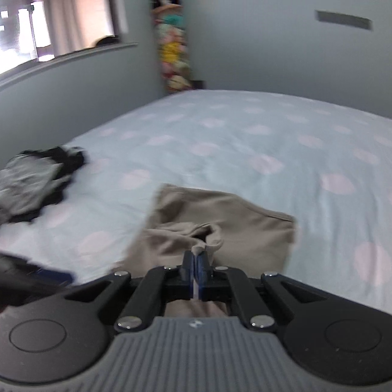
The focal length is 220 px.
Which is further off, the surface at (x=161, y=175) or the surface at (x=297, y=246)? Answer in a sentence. That's the surface at (x=161, y=175).
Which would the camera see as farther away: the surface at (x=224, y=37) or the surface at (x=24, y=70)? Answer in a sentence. The surface at (x=224, y=37) is further away.
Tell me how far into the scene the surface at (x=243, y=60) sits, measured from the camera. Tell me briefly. Maybe 160.8 centimeters.
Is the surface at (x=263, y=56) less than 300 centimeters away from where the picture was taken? Yes
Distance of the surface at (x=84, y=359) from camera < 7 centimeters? Yes
